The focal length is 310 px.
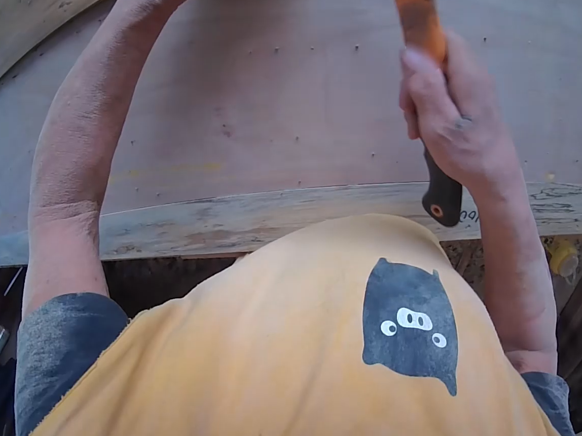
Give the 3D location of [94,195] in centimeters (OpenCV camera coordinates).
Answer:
(-18.5, -2.5, 25.3)

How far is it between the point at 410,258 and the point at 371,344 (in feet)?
0.37

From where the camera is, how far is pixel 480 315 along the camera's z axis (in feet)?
0.67

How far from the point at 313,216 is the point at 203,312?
22.8 centimetres

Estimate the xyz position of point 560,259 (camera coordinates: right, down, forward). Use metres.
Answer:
(1.208, 0.148, 1.004)

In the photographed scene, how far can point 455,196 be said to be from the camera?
0.26 metres

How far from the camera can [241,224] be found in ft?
1.39

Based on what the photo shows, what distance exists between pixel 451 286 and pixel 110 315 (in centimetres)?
27.1

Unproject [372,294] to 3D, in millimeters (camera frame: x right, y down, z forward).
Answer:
(58, 55, 214)

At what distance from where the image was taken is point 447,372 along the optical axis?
0.518 feet

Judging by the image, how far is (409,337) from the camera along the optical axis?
18.2cm

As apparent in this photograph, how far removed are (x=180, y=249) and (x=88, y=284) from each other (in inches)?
10.46

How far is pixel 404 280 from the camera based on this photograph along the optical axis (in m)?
0.23

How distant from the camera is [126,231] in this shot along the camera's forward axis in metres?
0.45

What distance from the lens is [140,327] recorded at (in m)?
0.17

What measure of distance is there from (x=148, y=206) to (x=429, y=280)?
377mm

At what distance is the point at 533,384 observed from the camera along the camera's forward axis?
18.7 centimetres
